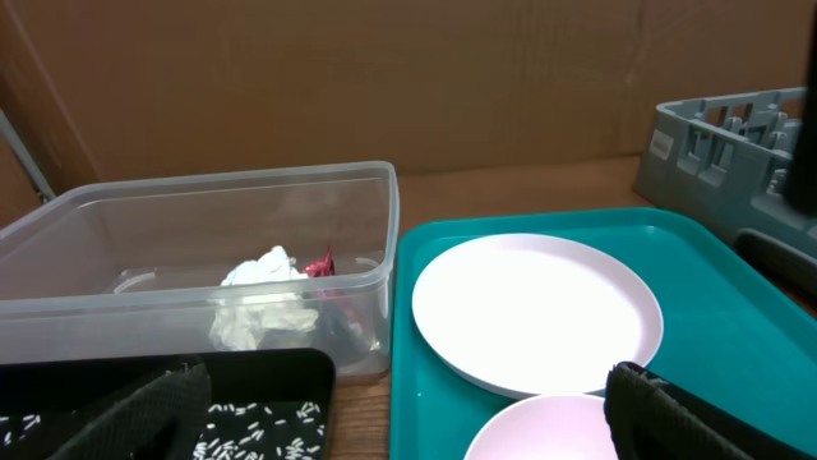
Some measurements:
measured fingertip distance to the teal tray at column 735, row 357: 30.6 cm
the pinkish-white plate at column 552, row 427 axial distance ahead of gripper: 8.0 cm
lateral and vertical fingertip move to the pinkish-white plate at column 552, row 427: 7.6 cm right, 11.7 cm down
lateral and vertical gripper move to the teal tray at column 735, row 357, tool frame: 23.0 cm right, 13.4 cm down
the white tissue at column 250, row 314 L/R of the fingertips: Left
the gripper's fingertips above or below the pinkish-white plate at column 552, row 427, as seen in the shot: Above
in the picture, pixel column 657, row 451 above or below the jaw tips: Below
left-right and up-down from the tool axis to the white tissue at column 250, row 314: 9.6 cm left, 8.4 cm down
